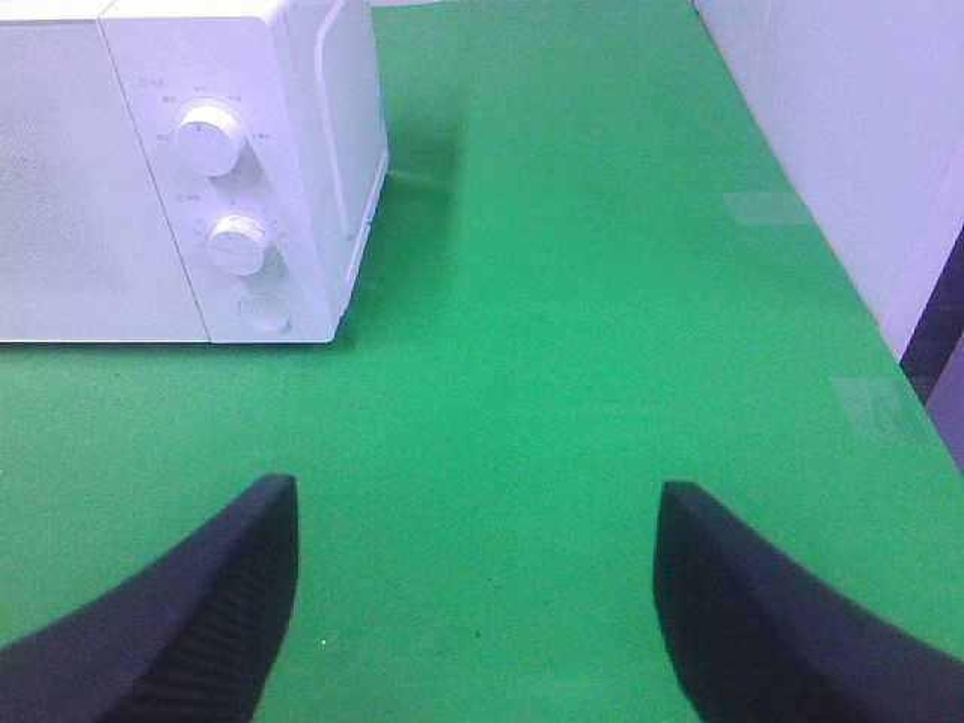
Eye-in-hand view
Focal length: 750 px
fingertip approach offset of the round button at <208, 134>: 34.8 cm
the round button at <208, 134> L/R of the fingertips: left
